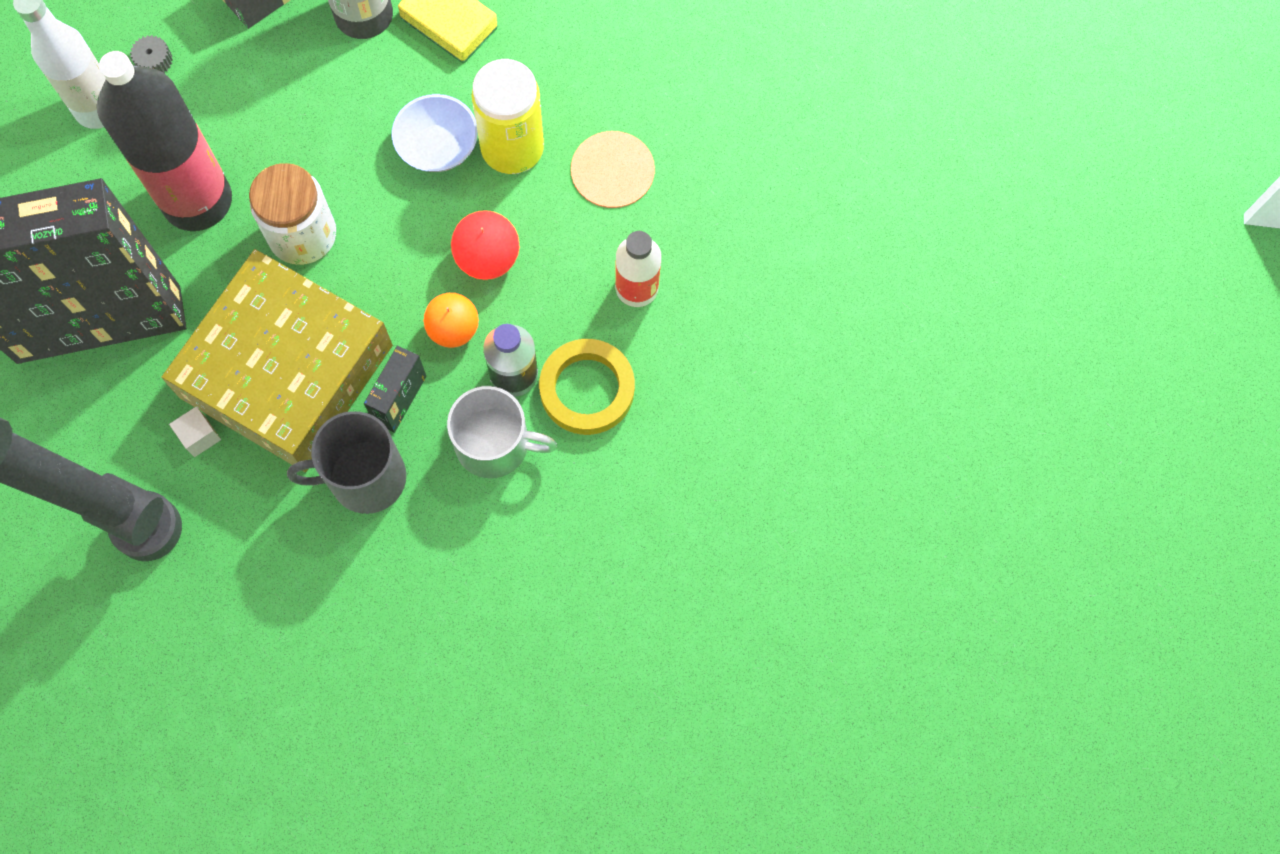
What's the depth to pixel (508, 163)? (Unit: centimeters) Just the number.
178
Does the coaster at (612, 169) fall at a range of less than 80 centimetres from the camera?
nope
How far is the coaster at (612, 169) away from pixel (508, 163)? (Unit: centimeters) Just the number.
13
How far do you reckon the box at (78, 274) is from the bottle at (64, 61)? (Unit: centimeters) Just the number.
30
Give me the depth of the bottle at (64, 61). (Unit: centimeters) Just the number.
168
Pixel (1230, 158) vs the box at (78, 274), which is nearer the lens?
box at (78, 274)
